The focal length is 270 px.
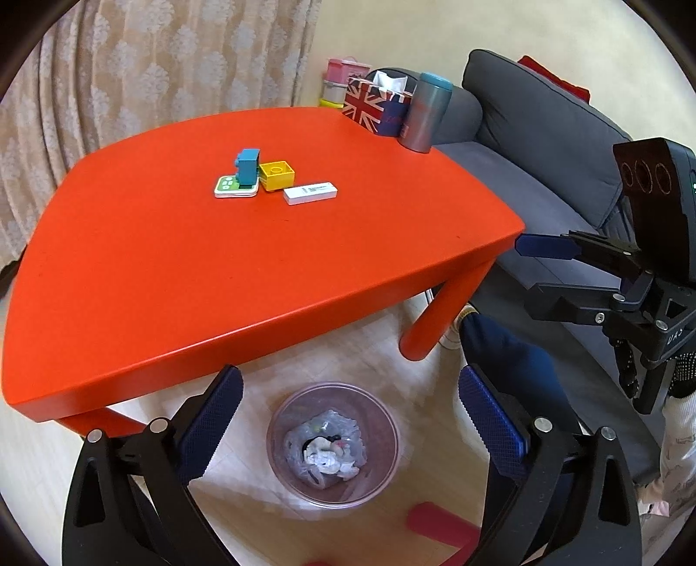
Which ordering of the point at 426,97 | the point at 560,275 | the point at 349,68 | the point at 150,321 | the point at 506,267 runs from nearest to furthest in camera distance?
1. the point at 150,321
2. the point at 426,97
3. the point at 560,275
4. the point at 506,267
5. the point at 349,68

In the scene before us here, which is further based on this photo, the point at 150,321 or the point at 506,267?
the point at 506,267

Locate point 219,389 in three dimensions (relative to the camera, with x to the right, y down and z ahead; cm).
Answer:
(-4.8, 3.6, 8.5)

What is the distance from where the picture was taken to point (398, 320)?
76.7 centimetres

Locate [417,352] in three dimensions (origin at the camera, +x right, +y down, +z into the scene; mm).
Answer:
(178, 156, 668)

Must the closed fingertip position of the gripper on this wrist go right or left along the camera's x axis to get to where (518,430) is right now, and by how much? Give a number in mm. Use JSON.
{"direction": "right", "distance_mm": 51}

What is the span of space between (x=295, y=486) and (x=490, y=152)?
112.4 centimetres

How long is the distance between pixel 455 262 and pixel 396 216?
0.081 meters

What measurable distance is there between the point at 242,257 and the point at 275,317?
2.54 inches

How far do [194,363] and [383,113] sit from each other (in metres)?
0.503

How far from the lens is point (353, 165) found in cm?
34.6

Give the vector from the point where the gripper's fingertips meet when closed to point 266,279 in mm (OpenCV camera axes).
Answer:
(-62, -45, 63)

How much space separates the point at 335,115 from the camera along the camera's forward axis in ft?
1.675

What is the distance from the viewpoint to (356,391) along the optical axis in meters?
0.486

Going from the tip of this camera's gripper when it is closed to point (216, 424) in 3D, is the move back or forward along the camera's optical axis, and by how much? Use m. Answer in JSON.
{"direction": "back", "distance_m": 0.052}

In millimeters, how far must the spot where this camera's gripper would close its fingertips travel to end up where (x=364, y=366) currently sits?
547

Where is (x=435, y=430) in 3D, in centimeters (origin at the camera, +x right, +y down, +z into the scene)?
(21.6, 34.4, 57.9)

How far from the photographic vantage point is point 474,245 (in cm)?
28.2

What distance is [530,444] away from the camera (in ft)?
0.181

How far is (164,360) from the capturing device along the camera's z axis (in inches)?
5.52

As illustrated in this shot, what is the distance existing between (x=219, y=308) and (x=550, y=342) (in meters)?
0.812

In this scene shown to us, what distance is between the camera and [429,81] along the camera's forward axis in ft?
1.101

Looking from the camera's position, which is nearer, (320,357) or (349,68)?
(320,357)

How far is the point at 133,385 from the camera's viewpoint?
136mm

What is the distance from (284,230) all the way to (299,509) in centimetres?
53.7

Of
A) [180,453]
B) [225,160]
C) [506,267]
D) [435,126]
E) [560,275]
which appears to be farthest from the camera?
[506,267]

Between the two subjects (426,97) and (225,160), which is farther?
(426,97)
